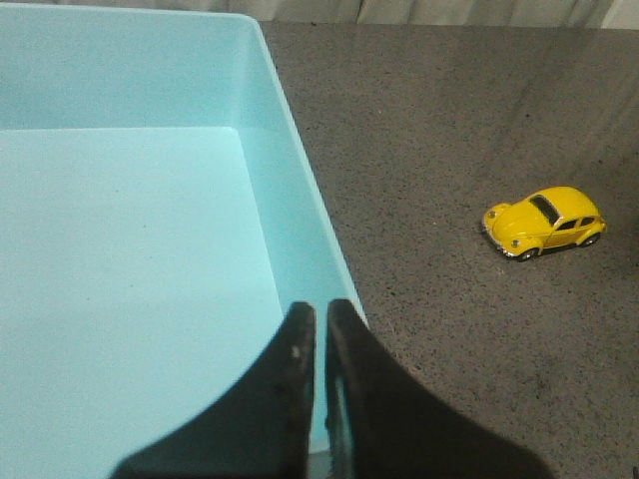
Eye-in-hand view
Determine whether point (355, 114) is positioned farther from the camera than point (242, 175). yes
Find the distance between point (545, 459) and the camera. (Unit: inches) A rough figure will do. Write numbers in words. twelve inches
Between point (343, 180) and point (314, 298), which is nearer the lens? point (314, 298)
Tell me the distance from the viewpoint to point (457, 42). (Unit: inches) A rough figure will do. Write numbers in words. twenty-six inches
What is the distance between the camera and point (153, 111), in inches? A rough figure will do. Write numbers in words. sixteen inches
